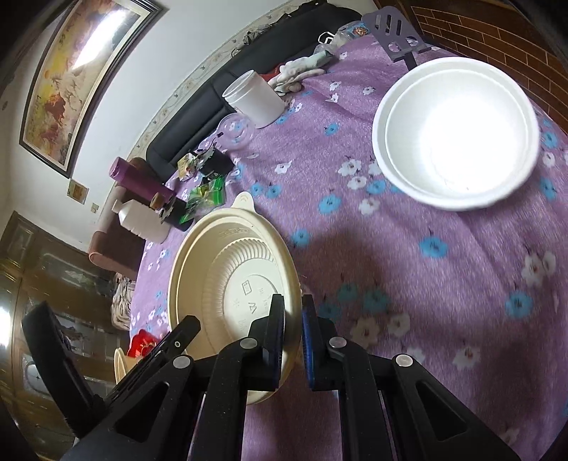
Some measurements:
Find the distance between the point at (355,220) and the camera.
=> About 0.202 meters.
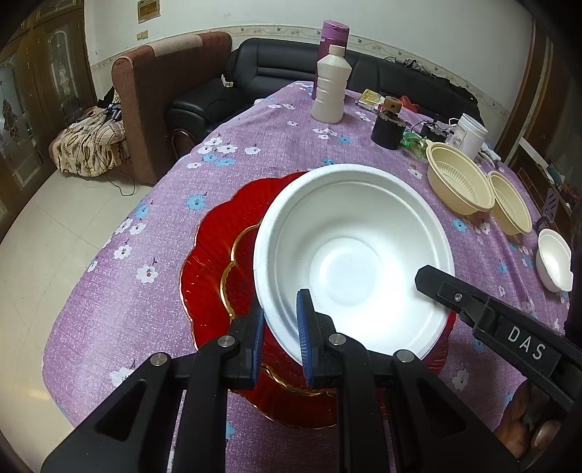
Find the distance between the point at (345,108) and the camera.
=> About 0.463 meters.
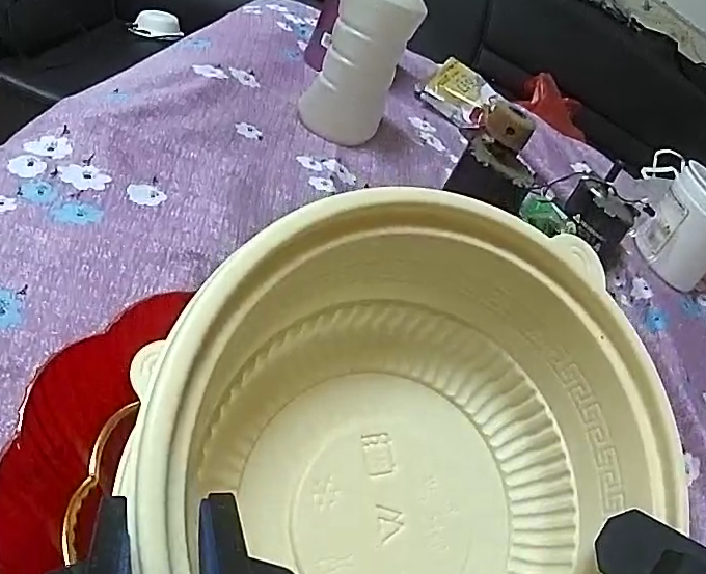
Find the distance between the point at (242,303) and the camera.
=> About 0.128 meters.
